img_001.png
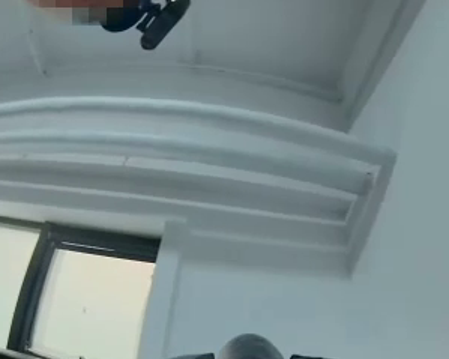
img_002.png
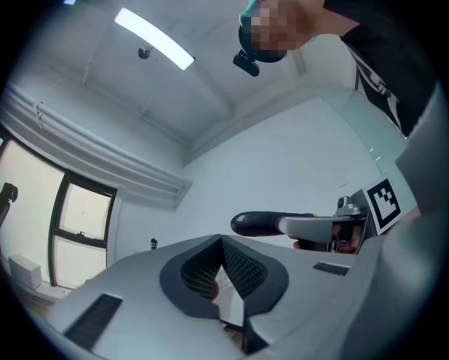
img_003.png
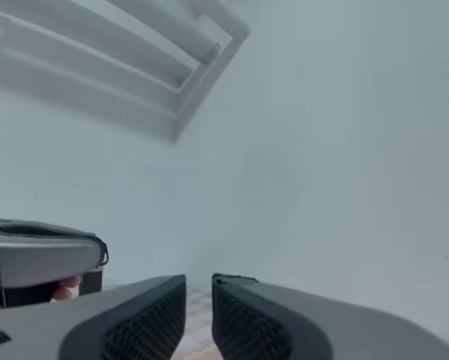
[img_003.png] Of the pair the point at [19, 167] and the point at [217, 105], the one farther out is the point at [217, 105].
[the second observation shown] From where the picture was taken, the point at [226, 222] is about 1.113 metres away.
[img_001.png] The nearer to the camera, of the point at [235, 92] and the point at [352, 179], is the point at [352, 179].
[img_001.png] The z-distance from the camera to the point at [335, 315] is 0.902 metres.
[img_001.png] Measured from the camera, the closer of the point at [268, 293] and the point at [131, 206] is the point at [268, 293].
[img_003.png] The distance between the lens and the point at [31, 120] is 0.558 metres.
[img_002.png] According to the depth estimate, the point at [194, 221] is 1.440 metres from the camera.
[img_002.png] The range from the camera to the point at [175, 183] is 1.735 metres.
